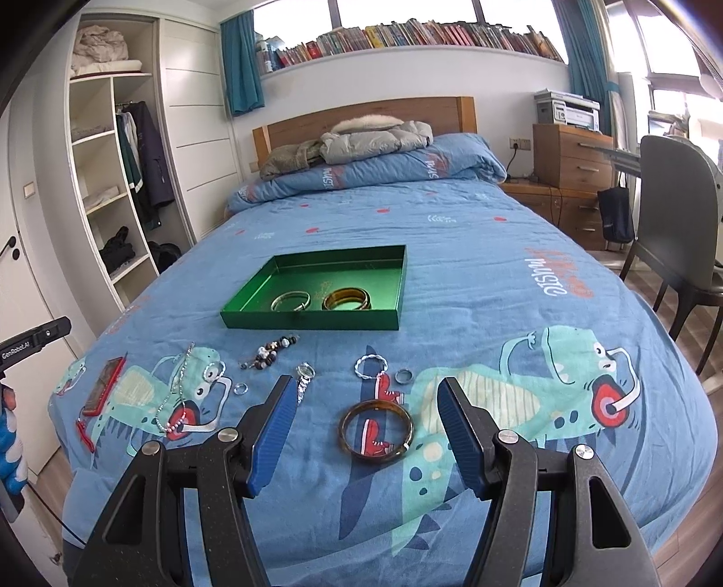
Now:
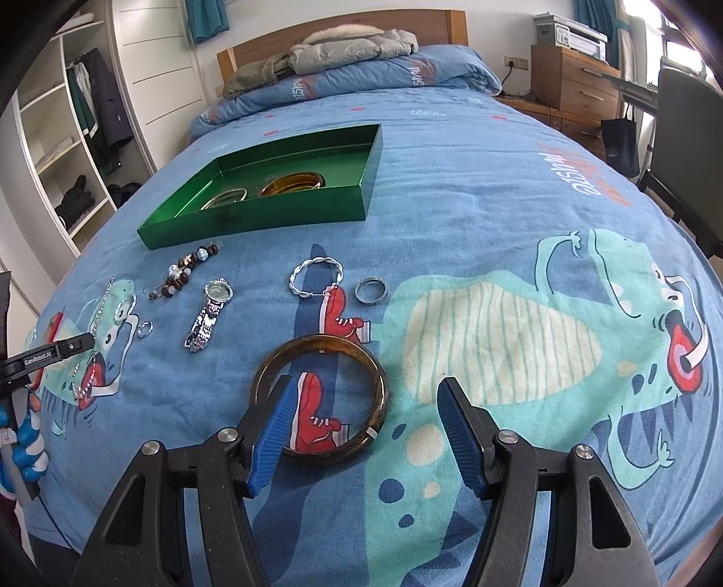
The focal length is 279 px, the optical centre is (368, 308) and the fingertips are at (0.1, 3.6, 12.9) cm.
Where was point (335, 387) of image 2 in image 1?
[385, 427]
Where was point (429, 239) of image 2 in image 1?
[437, 344]
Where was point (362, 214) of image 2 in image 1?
[396, 326]
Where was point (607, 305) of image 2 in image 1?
[548, 378]
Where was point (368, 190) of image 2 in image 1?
[400, 307]
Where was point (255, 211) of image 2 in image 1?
[321, 317]
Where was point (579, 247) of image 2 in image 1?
[534, 343]
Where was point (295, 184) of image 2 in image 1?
[348, 296]
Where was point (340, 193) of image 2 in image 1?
[383, 314]
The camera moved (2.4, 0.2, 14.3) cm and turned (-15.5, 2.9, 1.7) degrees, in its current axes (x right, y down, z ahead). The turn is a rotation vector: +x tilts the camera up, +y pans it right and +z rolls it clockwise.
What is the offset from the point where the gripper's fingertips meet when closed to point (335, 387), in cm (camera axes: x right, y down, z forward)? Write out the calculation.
Match in image 1: (385, 427)
Lens distortion: too large to triangulate
Estimated depth ~ 14.5 cm
Right of the camera ~ -1.7 cm
Down from the camera ~ 4.3 cm
From the fingertips = (right, down, depth) - fingertips = (-1.7, 4.3, 14.5) - (0.1, 3.6, 12.9) = (-1.8, 0.7, 1.6) cm
Between the fingers? maybe
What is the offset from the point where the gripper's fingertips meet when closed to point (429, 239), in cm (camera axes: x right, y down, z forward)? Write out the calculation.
Match in image 1: (437, 344)
Lens distortion: too large to triangulate
Estimated depth ~ 20.6 cm
Right of the camera ~ 4.7 cm
Down from the camera ~ -5.3 cm
From the fingertips = (right, down, depth) - fingertips = (4.7, -5.3, 20.6) - (0.1, 3.6, 12.9) = (4.6, -8.9, 7.7) cm
Between the fingers? no
